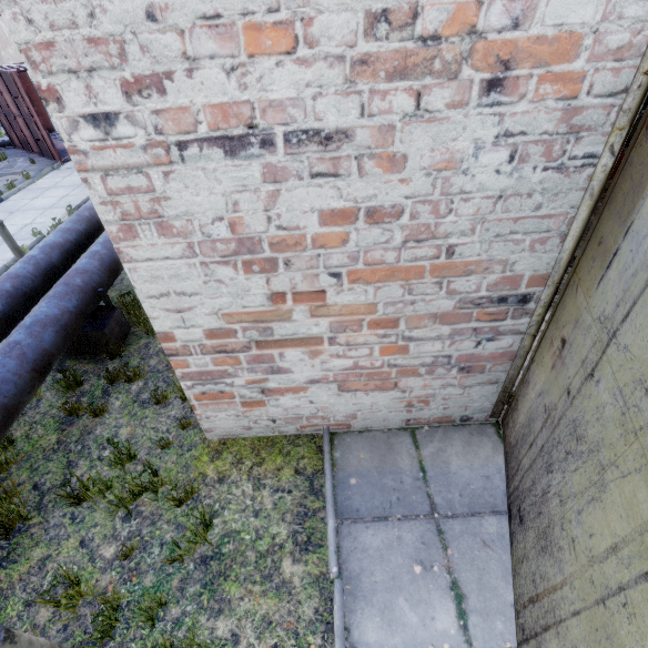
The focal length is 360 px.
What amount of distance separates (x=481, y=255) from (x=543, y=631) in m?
2.59

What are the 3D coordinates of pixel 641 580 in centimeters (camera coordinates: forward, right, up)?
(161, 137, -110)

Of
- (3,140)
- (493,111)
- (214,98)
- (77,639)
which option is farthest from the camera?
(3,140)

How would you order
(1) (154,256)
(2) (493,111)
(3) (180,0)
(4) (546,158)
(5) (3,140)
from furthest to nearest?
(5) (3,140) → (1) (154,256) → (4) (546,158) → (2) (493,111) → (3) (180,0)

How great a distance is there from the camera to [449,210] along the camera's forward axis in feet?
8.31

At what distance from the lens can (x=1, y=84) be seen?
13.1 meters

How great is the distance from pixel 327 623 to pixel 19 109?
63.0 ft

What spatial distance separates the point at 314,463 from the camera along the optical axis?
4091 millimetres

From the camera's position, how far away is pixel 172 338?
324 centimetres

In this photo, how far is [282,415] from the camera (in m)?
4.11

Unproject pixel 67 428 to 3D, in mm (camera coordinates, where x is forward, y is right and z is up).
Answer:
(4574, -3353, -1361)

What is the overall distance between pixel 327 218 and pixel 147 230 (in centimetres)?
131

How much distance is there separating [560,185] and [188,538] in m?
4.43

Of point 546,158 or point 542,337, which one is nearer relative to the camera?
point 546,158

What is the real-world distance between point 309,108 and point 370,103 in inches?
14.2

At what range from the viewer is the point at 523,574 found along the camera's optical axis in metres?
2.92

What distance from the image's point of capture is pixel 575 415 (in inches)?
96.2

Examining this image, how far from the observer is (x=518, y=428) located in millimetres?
3582

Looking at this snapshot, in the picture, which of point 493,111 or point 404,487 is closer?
point 493,111

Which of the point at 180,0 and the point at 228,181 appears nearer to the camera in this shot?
the point at 180,0

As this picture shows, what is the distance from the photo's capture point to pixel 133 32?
178cm

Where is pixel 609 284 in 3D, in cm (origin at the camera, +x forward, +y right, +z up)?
(225, 177, 25)

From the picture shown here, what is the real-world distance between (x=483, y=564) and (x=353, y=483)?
134cm
